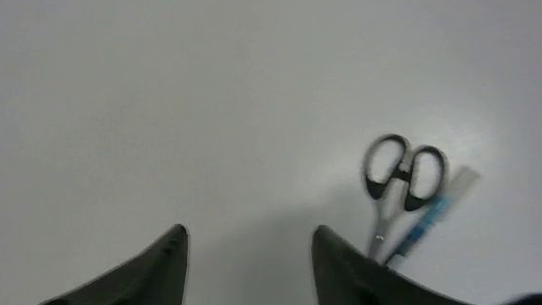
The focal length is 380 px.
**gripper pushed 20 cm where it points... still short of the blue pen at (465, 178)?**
No

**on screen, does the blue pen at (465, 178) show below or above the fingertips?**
Above

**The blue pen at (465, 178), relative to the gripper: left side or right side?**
Right

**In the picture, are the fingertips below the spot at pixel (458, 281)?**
No

